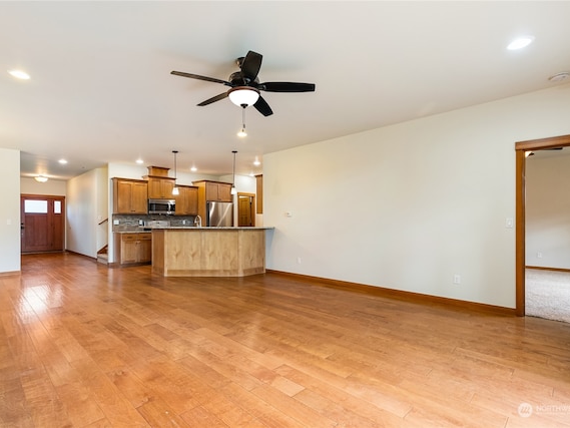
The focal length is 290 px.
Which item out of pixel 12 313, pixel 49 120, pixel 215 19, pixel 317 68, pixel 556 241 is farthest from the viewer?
pixel 556 241

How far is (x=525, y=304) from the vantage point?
4040 mm

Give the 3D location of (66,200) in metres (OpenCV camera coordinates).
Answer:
(-8.12, -0.48, 10.38)

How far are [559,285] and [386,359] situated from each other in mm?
5063

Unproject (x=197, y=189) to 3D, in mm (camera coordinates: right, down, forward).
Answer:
(-2770, -760, 9032)

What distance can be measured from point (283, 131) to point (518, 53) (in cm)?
312

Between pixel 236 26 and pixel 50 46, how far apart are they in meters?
1.67

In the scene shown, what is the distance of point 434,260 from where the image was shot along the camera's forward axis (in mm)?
4345

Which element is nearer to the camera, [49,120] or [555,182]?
[49,120]

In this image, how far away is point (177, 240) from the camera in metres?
5.98

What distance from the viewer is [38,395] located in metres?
1.89

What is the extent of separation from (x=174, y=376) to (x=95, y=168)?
803 cm

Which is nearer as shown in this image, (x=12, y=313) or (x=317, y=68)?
(x=317, y=68)

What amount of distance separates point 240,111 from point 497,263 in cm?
393

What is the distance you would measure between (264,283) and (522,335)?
3669 millimetres

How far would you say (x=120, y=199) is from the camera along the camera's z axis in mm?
7445

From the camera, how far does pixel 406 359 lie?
8.28 ft

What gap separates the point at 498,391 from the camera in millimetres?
2094

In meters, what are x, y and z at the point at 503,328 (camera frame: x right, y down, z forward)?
(2.38, 1.25, 3.30)

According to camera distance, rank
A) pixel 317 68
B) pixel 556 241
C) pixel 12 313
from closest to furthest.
1. pixel 317 68
2. pixel 12 313
3. pixel 556 241

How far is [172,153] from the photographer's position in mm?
6526

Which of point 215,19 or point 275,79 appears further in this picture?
point 275,79

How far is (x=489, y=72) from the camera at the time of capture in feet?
10.3
